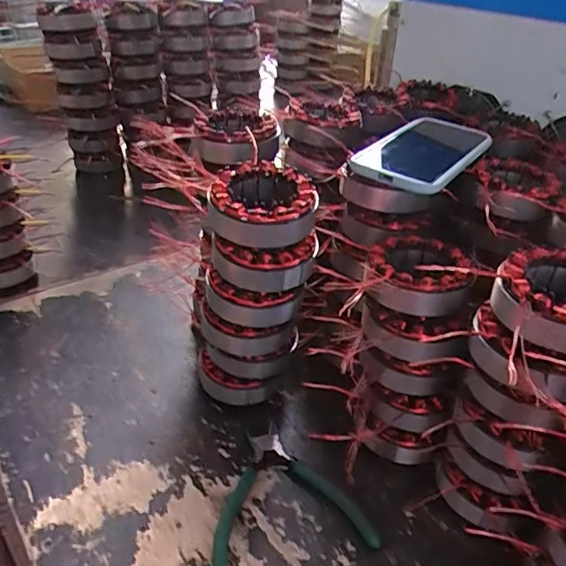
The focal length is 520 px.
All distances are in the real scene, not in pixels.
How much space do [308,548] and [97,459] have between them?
20.1 centimetres

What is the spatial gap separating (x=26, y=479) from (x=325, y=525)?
0.253m

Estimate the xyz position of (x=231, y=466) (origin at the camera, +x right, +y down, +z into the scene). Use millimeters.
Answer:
(-46, 165, 470)

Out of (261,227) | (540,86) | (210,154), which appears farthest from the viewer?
(540,86)

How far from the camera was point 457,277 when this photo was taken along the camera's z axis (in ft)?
1.317

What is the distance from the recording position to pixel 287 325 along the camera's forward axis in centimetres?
46.2

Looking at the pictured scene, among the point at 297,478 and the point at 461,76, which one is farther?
the point at 461,76

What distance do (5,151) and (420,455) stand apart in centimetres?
58.7

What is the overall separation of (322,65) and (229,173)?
1.155 metres

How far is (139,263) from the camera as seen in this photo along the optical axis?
2.336 feet

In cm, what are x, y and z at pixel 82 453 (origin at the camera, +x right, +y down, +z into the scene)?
(-18.1, 15.3, 47.2)

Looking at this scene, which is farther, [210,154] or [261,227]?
[210,154]

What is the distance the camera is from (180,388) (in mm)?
554

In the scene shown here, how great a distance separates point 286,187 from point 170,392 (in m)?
0.254

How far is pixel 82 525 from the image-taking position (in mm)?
413

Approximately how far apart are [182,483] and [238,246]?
21.2cm

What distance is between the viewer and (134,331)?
62.2cm

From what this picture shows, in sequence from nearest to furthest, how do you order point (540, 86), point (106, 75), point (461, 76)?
point (540, 86)
point (461, 76)
point (106, 75)

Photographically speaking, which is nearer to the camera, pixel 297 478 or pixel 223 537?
pixel 223 537

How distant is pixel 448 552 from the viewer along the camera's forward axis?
41.8cm

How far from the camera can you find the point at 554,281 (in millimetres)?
377

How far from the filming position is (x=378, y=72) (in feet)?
2.767

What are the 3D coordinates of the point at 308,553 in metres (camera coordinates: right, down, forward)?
(0.020, 0.212, 0.410)
